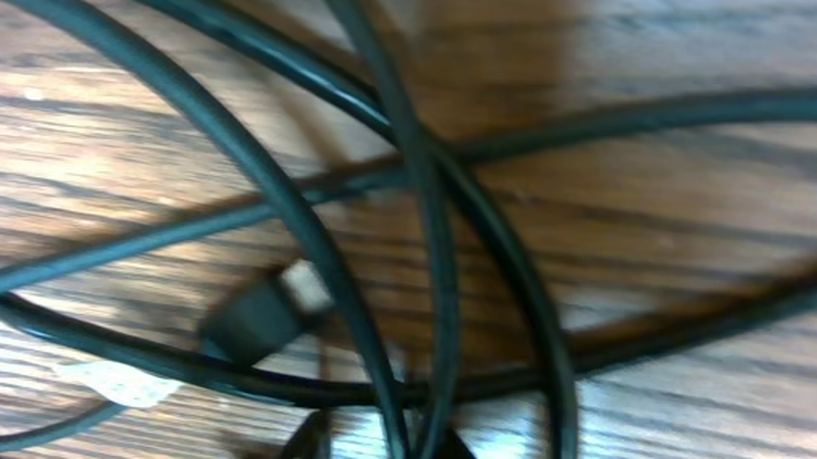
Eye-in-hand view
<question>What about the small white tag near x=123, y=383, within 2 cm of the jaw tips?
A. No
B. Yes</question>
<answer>A</answer>
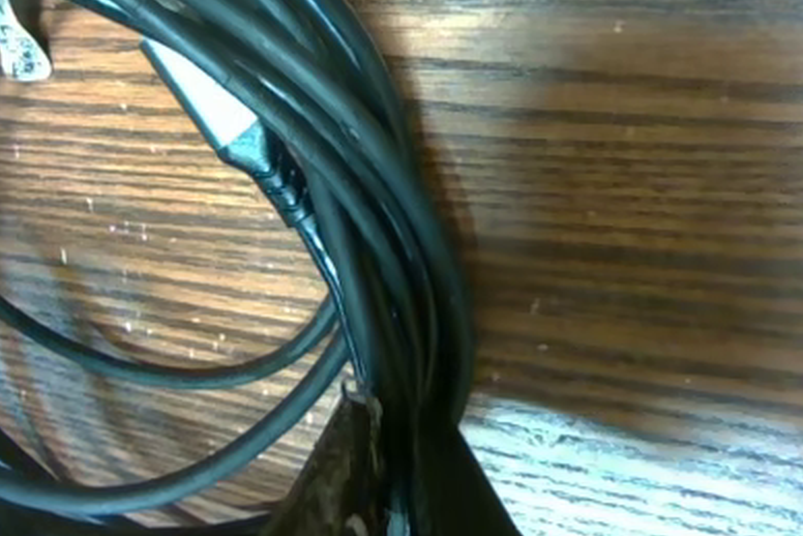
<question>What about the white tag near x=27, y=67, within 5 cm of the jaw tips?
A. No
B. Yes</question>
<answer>A</answer>
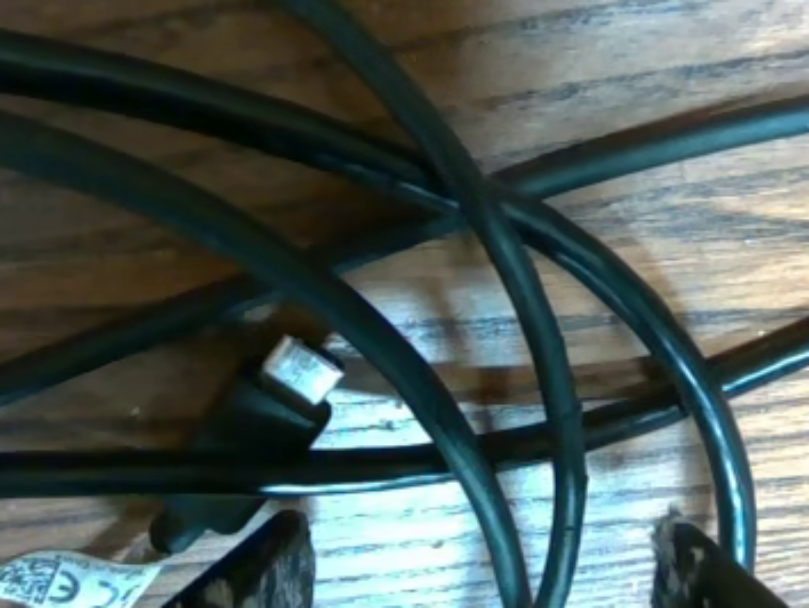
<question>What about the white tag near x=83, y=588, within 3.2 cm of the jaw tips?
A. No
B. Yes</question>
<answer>A</answer>
